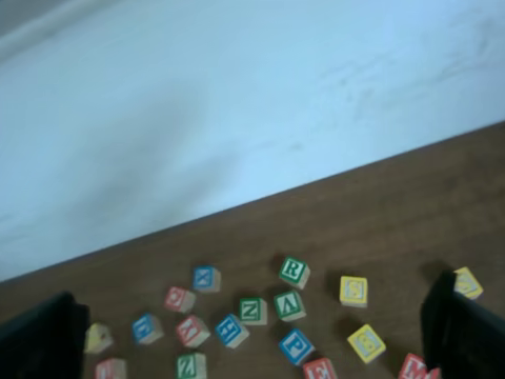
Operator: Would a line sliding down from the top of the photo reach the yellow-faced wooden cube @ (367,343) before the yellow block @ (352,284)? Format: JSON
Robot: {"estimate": "no"}
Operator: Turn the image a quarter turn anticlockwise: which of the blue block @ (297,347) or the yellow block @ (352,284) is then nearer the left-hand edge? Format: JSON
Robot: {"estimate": "the yellow block"}
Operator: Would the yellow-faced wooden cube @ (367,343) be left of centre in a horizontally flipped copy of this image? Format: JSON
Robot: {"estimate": "yes"}
